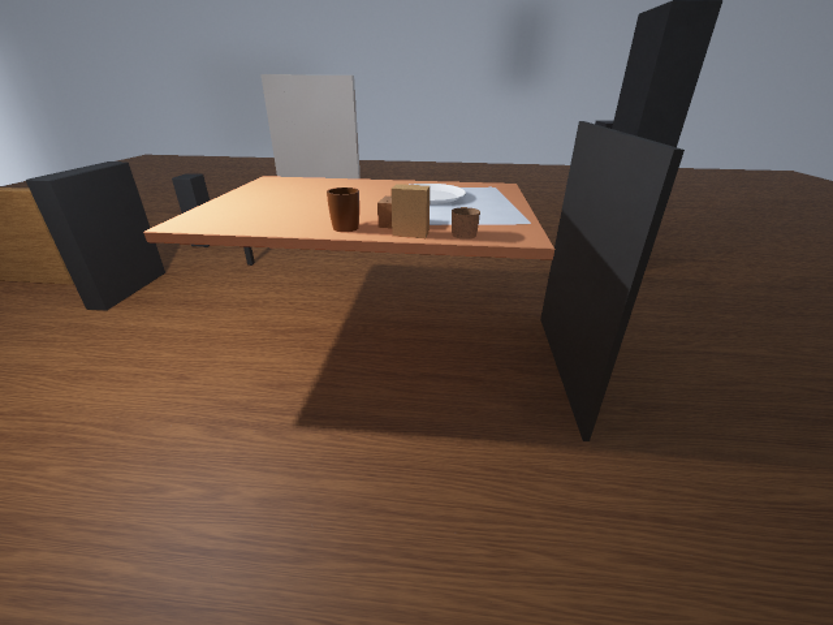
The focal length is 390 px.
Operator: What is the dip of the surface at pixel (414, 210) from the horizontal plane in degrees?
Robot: 90
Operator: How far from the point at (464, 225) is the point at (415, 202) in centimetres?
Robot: 12.8
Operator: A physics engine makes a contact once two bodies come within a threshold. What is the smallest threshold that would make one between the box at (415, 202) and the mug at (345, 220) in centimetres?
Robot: 9.4
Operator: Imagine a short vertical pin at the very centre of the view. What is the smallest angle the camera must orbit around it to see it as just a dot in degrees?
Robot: 60
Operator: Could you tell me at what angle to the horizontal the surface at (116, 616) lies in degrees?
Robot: 0
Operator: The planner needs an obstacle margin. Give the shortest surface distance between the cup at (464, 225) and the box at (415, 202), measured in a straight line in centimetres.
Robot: 5.4
